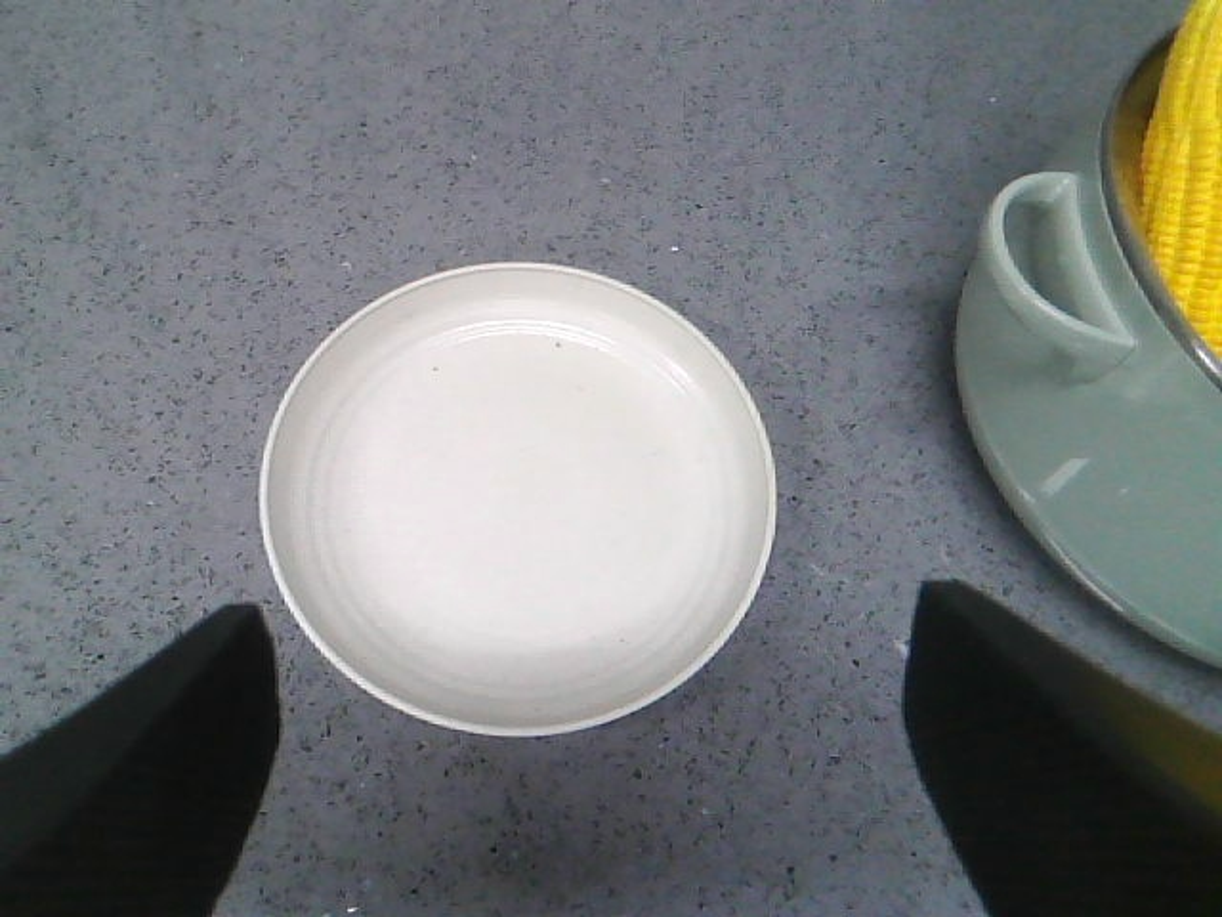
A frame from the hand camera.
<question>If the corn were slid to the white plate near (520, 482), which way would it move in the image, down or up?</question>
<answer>Down</answer>
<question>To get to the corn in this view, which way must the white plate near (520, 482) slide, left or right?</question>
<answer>Right</answer>
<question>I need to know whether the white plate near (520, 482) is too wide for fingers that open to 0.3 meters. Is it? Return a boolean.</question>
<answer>False</answer>
